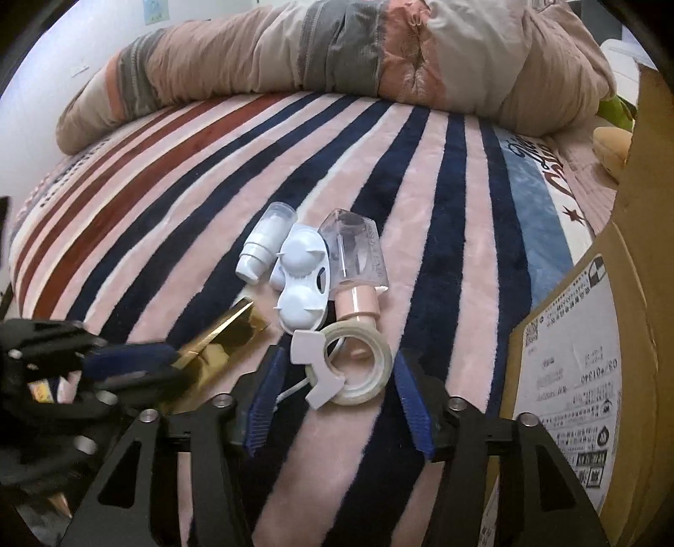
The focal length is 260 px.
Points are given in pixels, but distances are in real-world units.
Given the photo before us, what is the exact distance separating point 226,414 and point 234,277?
0.117 meters

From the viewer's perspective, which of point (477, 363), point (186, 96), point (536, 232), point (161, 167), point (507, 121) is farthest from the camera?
point (186, 96)

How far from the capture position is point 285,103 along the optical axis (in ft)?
1.271

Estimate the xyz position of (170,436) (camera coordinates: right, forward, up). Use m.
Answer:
(-0.053, 0.060, -0.048)

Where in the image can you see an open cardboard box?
[589, 336]

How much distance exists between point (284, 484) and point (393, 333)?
0.105m

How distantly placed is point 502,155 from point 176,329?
450 millimetres

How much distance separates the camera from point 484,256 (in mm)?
183

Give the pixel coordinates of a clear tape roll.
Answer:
(362, 370)

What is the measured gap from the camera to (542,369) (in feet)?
0.296

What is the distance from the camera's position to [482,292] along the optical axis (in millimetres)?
164

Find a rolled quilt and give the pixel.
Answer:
(337, 51)

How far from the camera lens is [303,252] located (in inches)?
5.62

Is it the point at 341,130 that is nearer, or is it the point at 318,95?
the point at 341,130

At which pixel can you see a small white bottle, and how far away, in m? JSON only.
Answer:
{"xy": [263, 246], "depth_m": 0.163}

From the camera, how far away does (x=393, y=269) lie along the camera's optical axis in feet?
0.574

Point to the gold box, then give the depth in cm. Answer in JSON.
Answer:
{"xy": [228, 336], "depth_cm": 13.7}

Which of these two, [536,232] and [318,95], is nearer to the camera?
[536,232]

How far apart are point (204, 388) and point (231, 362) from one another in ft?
0.076

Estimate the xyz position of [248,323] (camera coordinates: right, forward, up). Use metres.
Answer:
(-0.051, 0.143, -0.021)

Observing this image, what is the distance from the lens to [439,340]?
14.6 centimetres

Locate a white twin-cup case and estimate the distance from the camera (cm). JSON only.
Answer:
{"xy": [301, 290], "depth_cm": 14.1}

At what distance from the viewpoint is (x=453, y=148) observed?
292 mm
